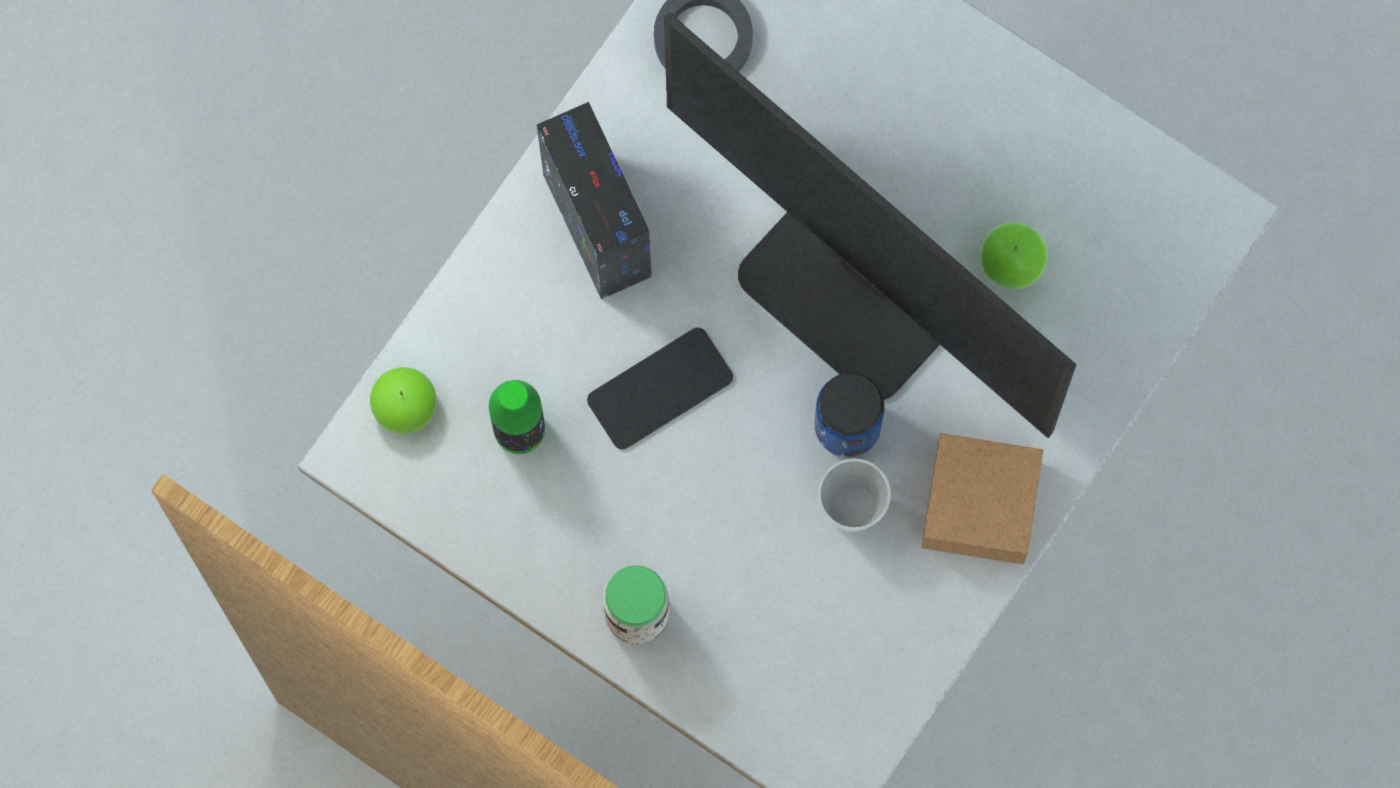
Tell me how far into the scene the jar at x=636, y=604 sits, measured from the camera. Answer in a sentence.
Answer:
I'd estimate 4.99 m.
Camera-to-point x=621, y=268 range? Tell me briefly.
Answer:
Roughly 5.08 m.
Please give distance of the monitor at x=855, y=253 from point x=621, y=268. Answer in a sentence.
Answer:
They're about 0.25 m apart.
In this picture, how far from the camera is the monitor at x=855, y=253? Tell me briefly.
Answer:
About 5.02 m from the camera.
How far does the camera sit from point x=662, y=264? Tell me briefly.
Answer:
Somewhere near 5.18 m.
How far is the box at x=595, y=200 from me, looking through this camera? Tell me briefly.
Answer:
Estimated at 4.98 m.
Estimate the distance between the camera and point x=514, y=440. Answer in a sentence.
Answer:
Its depth is about 5.06 m.
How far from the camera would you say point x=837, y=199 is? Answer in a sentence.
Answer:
It's 4.88 m away.
